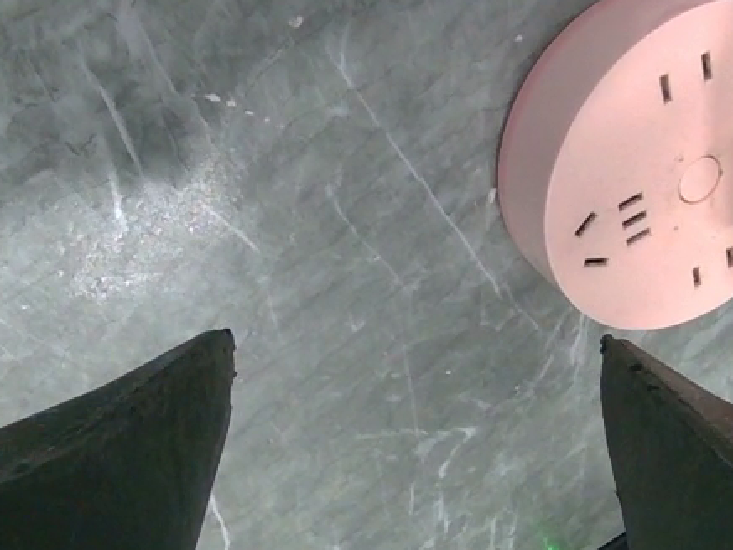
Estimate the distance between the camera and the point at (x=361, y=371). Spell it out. Nine inches.
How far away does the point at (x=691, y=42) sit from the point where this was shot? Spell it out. Seven inches.
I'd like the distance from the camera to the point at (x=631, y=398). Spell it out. Five inches.
